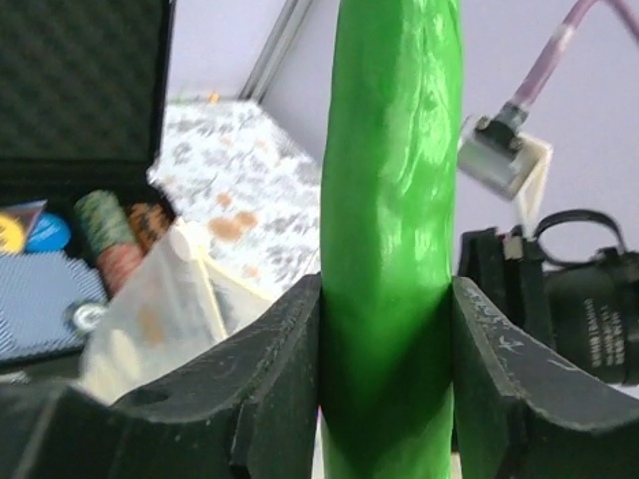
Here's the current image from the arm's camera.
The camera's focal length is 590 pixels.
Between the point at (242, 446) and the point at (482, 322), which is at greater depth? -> point at (482, 322)
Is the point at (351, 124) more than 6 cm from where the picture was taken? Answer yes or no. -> Yes
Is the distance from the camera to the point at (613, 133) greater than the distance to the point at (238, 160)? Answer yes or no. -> No
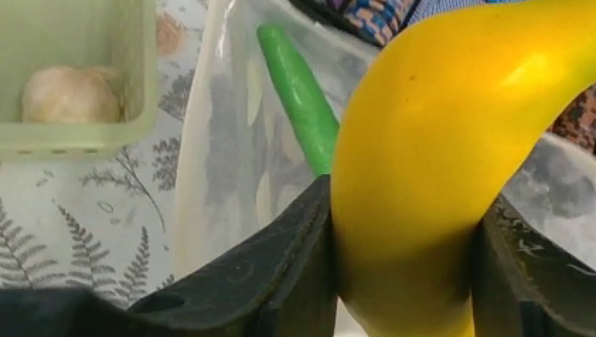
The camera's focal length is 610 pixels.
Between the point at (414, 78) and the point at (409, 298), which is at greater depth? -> point at (409, 298)
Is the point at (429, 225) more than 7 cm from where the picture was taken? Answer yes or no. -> Yes
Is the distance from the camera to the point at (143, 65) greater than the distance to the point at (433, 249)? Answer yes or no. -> Yes
